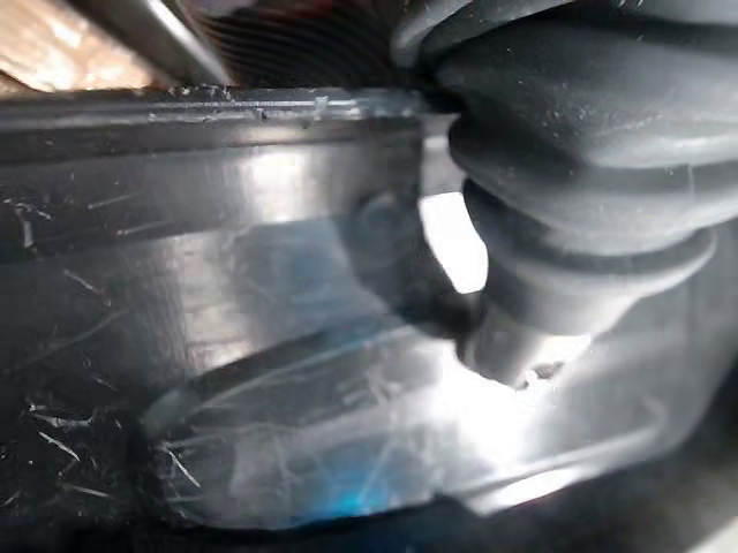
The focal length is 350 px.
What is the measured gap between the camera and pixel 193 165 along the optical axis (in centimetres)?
7.5

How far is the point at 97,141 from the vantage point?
0.06 m

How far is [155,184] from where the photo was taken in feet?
0.24

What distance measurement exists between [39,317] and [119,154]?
0.180 ft

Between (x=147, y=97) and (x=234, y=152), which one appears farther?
(x=234, y=152)

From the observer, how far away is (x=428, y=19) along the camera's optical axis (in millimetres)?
55

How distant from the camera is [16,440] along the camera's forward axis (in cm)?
8.6

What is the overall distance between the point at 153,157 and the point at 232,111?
25 mm

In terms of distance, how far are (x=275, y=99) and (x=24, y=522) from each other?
0.470 ft

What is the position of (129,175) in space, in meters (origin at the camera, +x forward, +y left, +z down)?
(0.072, 0.051, -0.023)

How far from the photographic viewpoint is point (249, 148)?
0.08 m

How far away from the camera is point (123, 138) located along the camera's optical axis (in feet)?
0.21

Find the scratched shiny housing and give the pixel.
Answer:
[232, 347]

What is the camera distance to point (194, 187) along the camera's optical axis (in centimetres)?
7.8

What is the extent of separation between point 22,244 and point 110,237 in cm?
1.5

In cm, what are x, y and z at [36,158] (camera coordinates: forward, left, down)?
(6.5, 6.4, -2.4)
